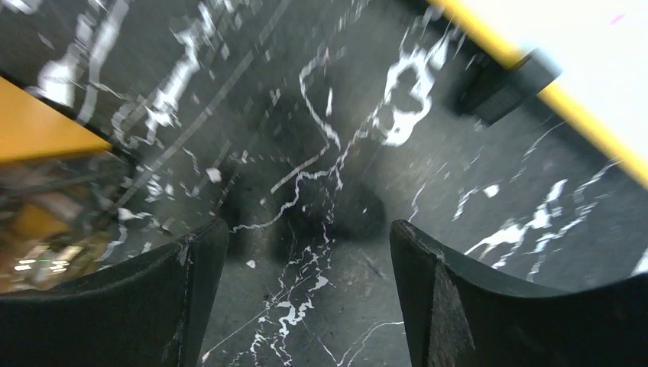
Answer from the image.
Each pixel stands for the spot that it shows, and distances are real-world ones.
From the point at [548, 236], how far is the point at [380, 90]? 11.5 cm
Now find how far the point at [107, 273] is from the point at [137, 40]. 11.0 cm
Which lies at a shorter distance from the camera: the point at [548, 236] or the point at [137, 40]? The point at [137, 40]
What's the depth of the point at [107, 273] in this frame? 8.5 cm
